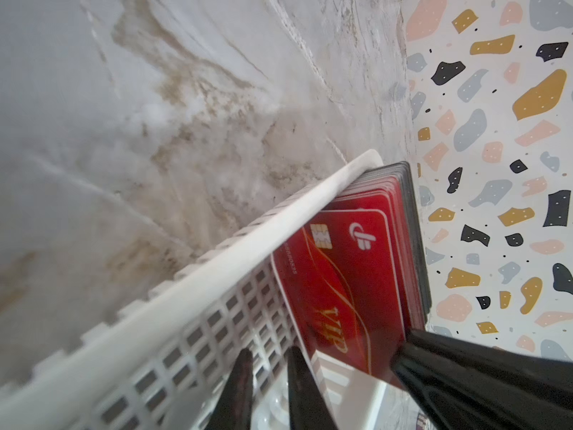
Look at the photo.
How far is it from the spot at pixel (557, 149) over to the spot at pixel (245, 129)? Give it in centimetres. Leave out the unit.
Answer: 49.3
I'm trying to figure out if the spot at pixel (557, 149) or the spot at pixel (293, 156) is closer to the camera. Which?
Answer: spot at pixel (293, 156)
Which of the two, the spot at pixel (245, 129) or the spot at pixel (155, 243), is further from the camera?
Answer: spot at pixel (245, 129)
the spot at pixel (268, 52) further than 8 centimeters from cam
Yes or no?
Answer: Yes.
